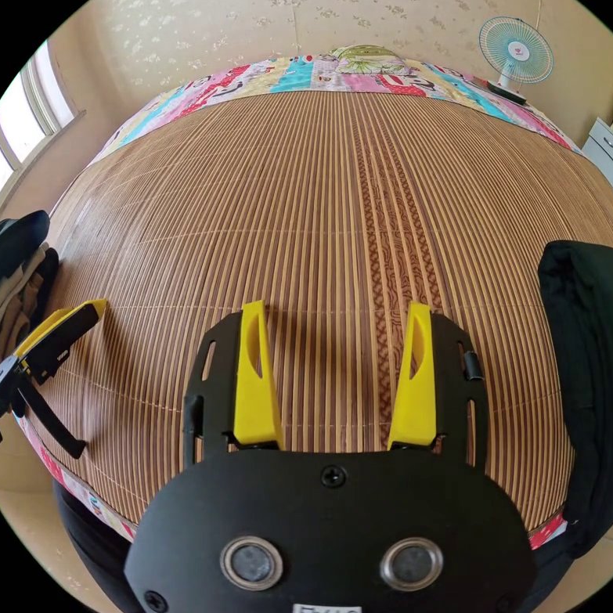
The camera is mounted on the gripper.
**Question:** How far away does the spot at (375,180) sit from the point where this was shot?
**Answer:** About 18.8cm

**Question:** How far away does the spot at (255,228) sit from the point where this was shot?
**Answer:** About 17.6cm

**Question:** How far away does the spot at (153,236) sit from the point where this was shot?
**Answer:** About 19.5cm

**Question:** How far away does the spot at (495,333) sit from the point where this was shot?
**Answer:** About 11.7cm

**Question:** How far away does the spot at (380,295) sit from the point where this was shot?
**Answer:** About 13.9cm

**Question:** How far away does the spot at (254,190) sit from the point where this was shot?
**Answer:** About 19.9cm

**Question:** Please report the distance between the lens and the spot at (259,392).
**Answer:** About 7.4cm

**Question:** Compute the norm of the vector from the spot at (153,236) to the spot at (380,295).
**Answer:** About 22.8cm

